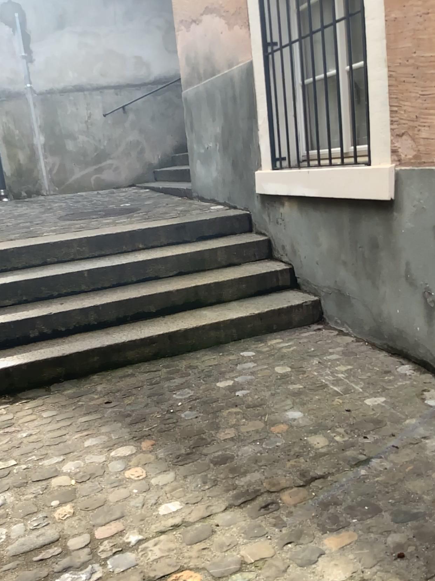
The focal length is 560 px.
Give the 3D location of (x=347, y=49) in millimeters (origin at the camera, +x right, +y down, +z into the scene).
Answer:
(716, -1330, 3058)

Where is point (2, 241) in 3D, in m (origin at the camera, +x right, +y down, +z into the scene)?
(-1.48, -0.34, 3.80)

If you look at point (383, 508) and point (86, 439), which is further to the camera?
point (86, 439)

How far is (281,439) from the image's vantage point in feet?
7.00

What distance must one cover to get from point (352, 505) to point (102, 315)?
200cm

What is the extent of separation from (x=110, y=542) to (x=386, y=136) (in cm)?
204

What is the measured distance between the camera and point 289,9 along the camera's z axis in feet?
11.6

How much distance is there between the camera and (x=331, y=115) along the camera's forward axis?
3.37 meters

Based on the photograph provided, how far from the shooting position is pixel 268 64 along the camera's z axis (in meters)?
3.68

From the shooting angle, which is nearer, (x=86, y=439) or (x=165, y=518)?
(x=165, y=518)

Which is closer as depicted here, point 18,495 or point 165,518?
point 165,518

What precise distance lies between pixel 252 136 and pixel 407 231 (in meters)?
1.67

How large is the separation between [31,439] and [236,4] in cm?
327

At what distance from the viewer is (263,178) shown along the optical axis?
11.8 ft

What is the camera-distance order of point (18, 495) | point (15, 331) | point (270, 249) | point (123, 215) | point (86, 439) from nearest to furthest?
1. point (18, 495)
2. point (86, 439)
3. point (15, 331)
4. point (270, 249)
5. point (123, 215)

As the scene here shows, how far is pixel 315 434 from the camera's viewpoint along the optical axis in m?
2.15

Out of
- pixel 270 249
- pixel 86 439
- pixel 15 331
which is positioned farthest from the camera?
pixel 270 249

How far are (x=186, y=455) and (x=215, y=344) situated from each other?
1.18 meters

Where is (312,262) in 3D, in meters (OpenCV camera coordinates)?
(0.59, -0.17, 3.48)

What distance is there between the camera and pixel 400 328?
2.72 metres

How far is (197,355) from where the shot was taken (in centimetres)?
309

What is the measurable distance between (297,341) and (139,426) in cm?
115

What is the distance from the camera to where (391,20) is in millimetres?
2367
